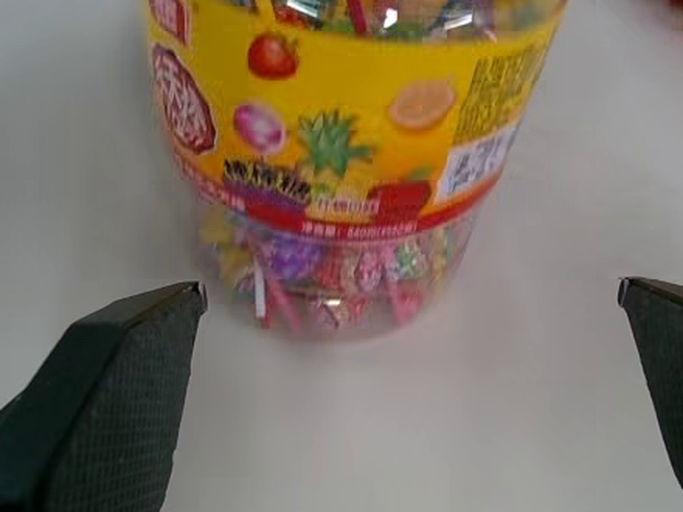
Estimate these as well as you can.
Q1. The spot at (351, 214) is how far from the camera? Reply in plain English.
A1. The camera is separated from the spot at (351, 214) by 8.3in.

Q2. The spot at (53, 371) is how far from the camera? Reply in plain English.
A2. The camera is separated from the spot at (53, 371) by 2.7in.

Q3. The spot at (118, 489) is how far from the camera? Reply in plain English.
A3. The camera is separated from the spot at (118, 489) by 2.7in.

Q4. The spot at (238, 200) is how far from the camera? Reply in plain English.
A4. The camera is separated from the spot at (238, 200) by 8.5in.

